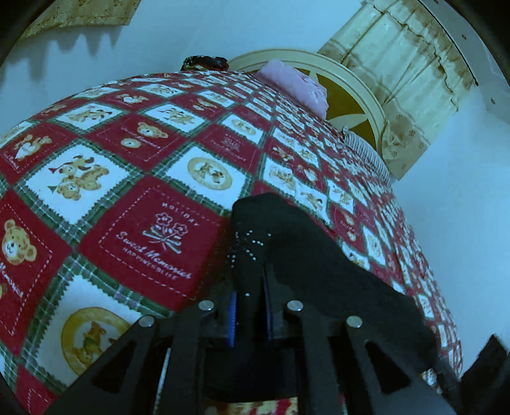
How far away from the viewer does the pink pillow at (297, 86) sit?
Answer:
107.7 centimetres.
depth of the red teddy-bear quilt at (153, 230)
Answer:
It's 13.2 centimetres away.
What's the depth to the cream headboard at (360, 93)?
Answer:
About 126.5 centimetres.
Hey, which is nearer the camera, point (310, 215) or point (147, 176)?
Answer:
Pretty sure it's point (147, 176).
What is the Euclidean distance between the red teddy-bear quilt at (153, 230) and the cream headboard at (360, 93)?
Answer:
I get 191.3 centimetres.
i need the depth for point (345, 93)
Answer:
The depth is 130.7 centimetres.
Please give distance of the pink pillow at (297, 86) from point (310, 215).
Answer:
I'd say 121.3 centimetres.
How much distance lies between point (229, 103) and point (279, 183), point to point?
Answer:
Roughly 27.2 centimetres.
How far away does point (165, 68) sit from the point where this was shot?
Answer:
Estimated at 121.1 centimetres.
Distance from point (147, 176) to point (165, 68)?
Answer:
The distance is about 176.2 centimetres.
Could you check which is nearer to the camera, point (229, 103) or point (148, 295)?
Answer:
Point (148, 295), it seems.
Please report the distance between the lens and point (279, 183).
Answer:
The camera is 28.4 centimetres from point (279, 183).
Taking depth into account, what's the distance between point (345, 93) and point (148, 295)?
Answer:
Straight line: 188.8 centimetres.
